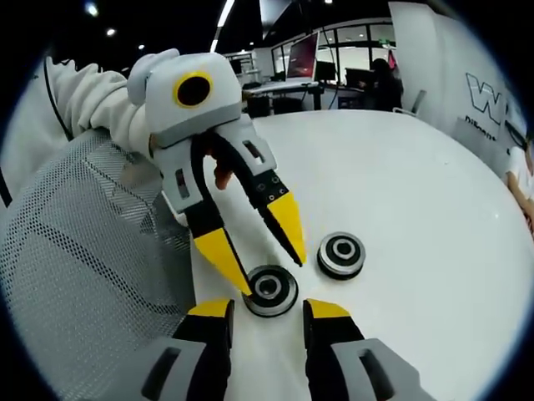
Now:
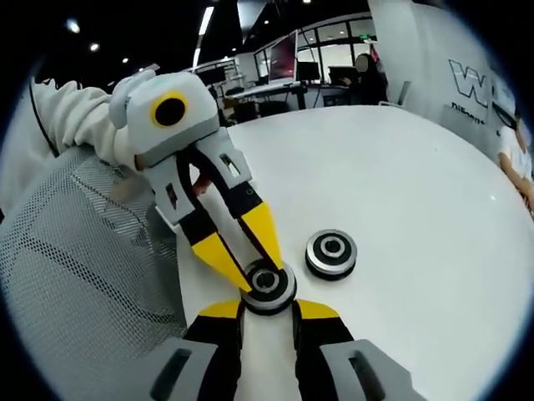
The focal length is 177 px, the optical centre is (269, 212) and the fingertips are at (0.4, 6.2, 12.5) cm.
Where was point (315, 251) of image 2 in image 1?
[328, 251]
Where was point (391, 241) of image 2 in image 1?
[397, 247]
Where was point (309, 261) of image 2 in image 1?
[321, 260]
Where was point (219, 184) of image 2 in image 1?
[241, 171]
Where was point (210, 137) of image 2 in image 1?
[232, 123]
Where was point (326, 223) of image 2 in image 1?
[338, 225]
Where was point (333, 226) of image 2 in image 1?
[344, 229]
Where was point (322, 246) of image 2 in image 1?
[334, 247]
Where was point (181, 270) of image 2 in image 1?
[193, 260]
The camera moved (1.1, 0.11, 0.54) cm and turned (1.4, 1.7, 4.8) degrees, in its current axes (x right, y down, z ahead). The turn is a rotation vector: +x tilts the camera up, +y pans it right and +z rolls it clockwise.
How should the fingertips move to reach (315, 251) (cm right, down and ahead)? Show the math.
Same point in image 1: (328, 251)
Lens distortion: too large to triangulate
Depth ≈ 13.4 cm
Right of the camera ≈ 3.7 cm
Down from the camera ≈ 3.0 cm
Offset = (right, down, depth) − fingertips = (3.7, 3.0, 13.4) − (0.4, 6.2, 12.5) = (3.3, -3.2, 0.9) cm
Would closing now pinch that exact spot? no
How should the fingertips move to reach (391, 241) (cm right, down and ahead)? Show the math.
Same point in image 1: (397, 247)
Lens distortion: too large to triangulate
Depth ≈ 14.3 cm
Right of the camera ≈ 12.2 cm
Down from the camera ≈ 2.8 cm
Offset = (right, down, depth) − fingertips = (12.2, 2.8, 14.3) − (0.4, 6.2, 12.5) = (11.8, -3.4, 1.8) cm
Would closing now pinch that exact spot? no
